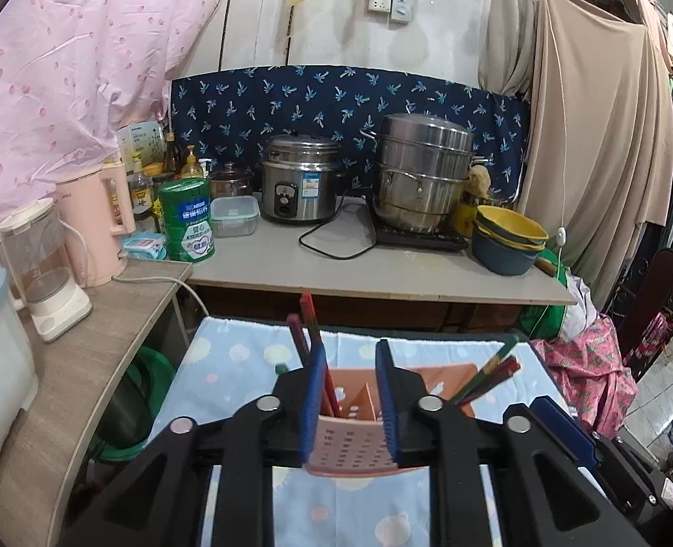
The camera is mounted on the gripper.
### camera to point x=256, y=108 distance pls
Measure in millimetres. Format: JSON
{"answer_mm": 930}

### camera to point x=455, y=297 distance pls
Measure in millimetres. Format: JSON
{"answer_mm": 630}

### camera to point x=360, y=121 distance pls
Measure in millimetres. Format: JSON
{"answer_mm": 953}

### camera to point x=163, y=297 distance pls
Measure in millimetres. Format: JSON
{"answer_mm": 484}

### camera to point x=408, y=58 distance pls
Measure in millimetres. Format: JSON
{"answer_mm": 908}

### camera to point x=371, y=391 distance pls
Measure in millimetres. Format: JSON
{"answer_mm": 293}

